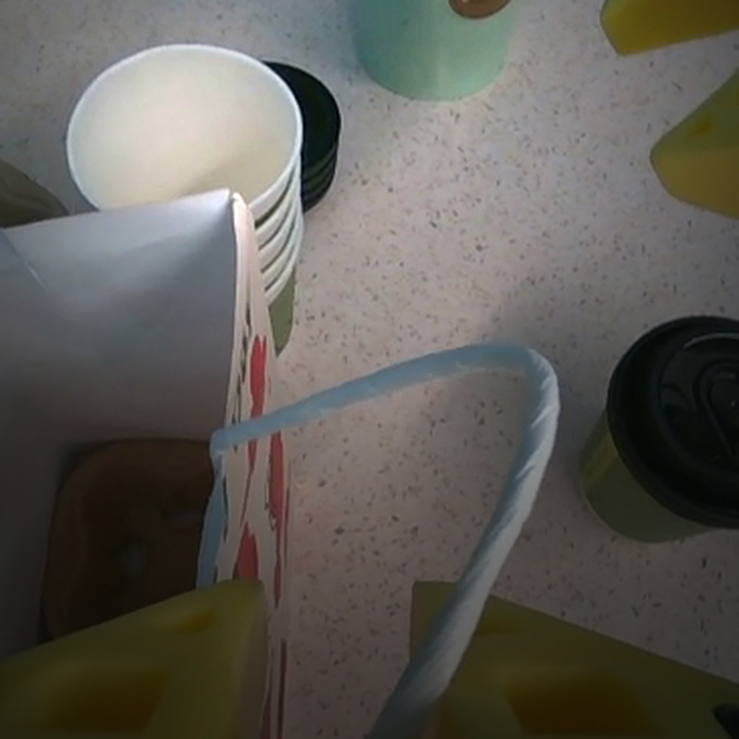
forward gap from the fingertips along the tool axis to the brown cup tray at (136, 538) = 23.2 centimetres
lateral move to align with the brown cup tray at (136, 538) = left: 10.0 centimetres
